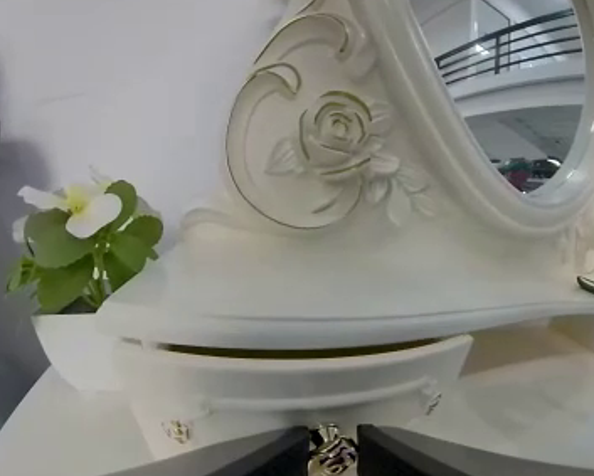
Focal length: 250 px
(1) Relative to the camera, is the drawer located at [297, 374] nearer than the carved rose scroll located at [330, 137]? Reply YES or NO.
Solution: YES
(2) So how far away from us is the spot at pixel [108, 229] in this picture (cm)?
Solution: Somewhere near 12.1 centimetres.
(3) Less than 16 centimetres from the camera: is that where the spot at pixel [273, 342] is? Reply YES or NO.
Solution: YES
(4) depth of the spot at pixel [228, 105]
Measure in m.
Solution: Maybe 0.198 metres.
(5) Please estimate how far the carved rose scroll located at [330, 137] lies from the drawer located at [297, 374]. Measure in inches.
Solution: Around 6.6 inches, point to point.
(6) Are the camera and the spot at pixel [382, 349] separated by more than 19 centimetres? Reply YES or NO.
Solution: NO
